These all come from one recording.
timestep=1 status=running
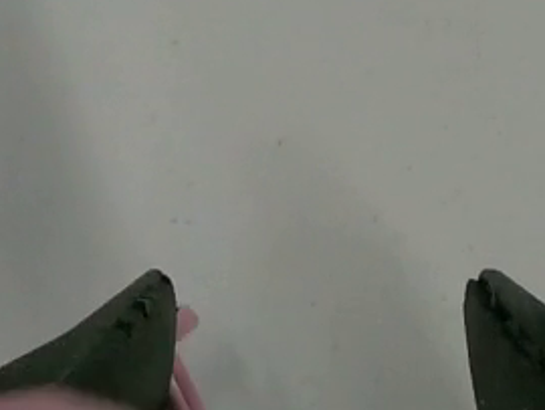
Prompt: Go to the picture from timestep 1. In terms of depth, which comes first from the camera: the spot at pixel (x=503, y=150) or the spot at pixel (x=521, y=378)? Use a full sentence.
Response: Out of the spot at pixel (x=503, y=150) and the spot at pixel (x=521, y=378), closest to the camera is the spot at pixel (x=521, y=378).

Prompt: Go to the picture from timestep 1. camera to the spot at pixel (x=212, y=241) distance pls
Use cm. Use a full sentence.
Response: The spot at pixel (x=212, y=241) lies at roughly 34.8 centimeters from the camera.

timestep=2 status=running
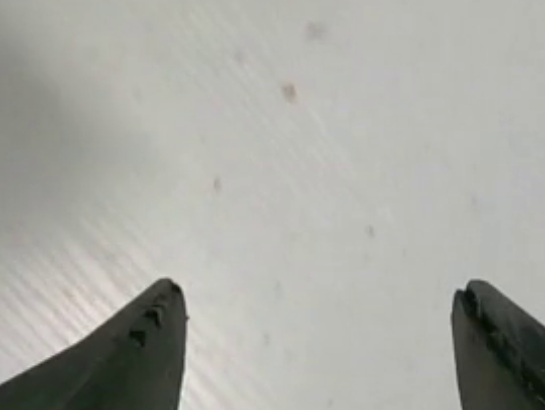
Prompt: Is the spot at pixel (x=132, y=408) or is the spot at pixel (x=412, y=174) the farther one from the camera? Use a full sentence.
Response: Between the spot at pixel (x=132, y=408) and the spot at pixel (x=412, y=174), the object deeper in the scene is the spot at pixel (x=412, y=174).

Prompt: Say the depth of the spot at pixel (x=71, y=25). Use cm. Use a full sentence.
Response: The spot at pixel (x=71, y=25) sits 27.3 centimeters from the camera.

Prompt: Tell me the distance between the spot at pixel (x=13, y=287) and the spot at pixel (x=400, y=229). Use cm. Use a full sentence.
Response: Measured point to point, the spot at pixel (x=13, y=287) and the spot at pixel (x=400, y=229) are 15.9 centimeters apart.

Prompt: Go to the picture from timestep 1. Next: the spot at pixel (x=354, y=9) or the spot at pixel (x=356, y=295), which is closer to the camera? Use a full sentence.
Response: Of the spot at pixel (x=356, y=295) and the spot at pixel (x=354, y=9), the one nearer the lens is the spot at pixel (x=356, y=295).

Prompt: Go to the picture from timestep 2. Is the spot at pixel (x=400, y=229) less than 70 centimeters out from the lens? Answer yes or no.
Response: Yes

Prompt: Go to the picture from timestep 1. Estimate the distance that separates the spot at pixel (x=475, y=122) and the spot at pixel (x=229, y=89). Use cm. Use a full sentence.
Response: As the crow flies, the spot at pixel (x=475, y=122) to the spot at pixel (x=229, y=89) is 11.9 centimeters.

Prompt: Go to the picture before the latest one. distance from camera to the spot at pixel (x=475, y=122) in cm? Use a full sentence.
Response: Looking through the camera, the spot at pixel (x=475, y=122) is about 34.4 centimeters away.

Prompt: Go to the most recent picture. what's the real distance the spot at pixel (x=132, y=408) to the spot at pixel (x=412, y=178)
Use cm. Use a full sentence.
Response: The distance from the spot at pixel (x=132, y=408) to the spot at pixel (x=412, y=178) is 25.5 centimeters.

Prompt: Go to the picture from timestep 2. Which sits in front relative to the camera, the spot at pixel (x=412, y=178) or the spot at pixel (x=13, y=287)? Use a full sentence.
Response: Of the spot at pixel (x=412, y=178) and the spot at pixel (x=13, y=287), the one in front from the camera's view is the spot at pixel (x=13, y=287).

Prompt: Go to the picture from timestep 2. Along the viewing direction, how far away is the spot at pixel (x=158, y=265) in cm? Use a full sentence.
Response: The spot at pixel (x=158, y=265) lies at roughly 29.8 centimeters from the camera.

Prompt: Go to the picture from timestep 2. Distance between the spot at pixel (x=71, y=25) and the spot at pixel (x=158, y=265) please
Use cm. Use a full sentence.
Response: The estimated distance from the spot at pixel (x=158, y=265) to the spot at pixel (x=71, y=25) is 9.1 centimeters.

